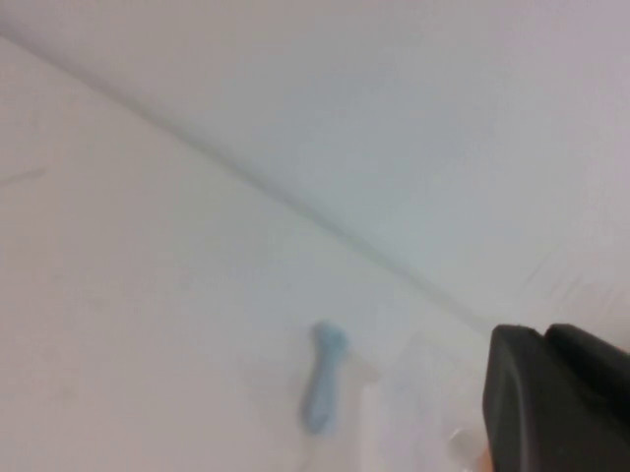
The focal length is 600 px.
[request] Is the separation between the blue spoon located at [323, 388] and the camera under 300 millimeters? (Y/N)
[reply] N
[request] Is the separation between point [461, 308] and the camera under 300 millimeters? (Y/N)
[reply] N
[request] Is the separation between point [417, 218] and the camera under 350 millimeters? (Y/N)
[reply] N
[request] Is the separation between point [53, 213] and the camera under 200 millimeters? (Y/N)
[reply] N
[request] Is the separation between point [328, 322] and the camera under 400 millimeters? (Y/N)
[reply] N
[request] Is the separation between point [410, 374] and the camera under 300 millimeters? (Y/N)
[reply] N
